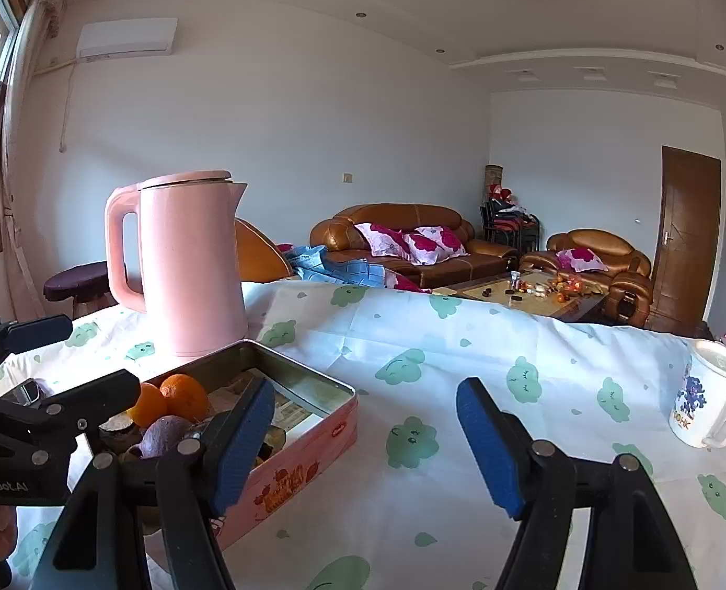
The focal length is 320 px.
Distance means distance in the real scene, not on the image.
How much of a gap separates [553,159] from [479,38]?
1.860 metres

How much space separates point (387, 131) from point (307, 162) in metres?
1.020

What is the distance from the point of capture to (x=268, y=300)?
47.2 cm

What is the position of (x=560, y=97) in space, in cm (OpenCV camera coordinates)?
(266.6, -268.2, 311.4)

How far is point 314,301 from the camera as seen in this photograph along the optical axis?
1.482 ft

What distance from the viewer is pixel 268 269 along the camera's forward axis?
4.179ft

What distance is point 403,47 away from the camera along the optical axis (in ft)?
9.382

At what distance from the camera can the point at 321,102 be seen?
2541mm

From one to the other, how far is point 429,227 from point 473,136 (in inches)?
76.52

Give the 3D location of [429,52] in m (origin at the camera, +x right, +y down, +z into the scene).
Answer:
(0.802, -2.953, 3.024)

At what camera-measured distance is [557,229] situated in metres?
3.601

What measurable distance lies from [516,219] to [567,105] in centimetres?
187.2

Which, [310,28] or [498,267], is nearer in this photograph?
[310,28]

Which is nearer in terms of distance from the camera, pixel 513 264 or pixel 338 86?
pixel 338 86

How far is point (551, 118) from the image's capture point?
3.313 metres

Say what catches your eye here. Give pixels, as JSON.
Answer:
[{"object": "white mug", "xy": [705, 398]}]

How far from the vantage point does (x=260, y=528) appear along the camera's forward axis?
0.161 metres

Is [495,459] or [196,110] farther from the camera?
[196,110]
